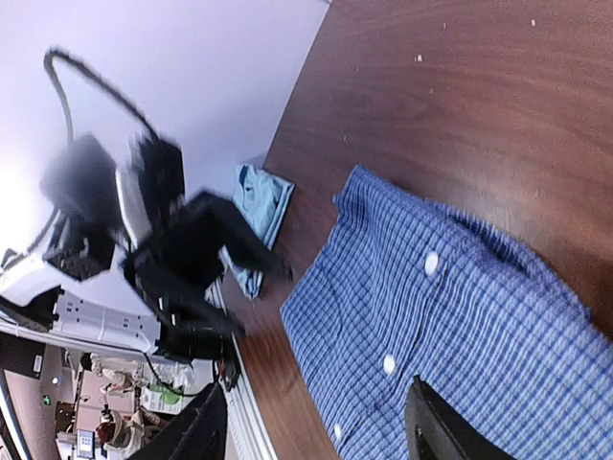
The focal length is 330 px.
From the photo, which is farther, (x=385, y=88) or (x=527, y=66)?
(x=385, y=88)

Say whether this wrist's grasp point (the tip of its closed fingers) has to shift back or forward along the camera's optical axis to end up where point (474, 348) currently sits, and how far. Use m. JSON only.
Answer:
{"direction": "forward", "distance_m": 0.072}

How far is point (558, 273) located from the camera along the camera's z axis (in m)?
0.156

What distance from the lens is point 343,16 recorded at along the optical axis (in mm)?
500

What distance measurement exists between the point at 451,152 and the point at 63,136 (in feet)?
2.265

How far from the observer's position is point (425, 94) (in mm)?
292

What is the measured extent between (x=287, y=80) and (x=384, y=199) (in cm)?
52.2

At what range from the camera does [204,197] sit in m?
0.246

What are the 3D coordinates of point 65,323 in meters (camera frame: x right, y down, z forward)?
(-0.394, 0.153, 0.402)

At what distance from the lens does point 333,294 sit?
1.009ft

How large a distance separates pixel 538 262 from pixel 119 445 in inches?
105.13

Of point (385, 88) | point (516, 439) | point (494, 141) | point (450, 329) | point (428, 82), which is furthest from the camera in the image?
point (385, 88)

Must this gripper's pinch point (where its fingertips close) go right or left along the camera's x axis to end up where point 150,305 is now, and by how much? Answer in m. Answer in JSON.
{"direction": "left", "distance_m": 0.122}

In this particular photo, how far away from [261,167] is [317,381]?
0.537 meters

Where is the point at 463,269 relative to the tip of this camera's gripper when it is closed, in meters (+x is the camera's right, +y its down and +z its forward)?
(0.088, -0.030, 0.084)

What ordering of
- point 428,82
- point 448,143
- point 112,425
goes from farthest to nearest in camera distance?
point 112,425, point 428,82, point 448,143

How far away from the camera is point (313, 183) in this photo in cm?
45.3

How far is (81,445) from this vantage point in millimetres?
2362

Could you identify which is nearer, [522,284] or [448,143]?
[522,284]

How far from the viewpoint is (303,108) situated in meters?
0.551

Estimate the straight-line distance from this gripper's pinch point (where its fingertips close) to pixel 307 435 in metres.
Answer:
0.302

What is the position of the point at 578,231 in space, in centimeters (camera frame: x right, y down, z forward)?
(16.1, 0.2, 15.0)

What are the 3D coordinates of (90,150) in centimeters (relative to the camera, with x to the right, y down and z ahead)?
(-17.6, -6.2, 21.3)

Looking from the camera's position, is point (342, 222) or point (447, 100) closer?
point (447, 100)

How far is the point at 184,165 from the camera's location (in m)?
0.655

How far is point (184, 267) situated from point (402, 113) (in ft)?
0.851

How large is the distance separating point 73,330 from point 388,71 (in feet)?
1.989
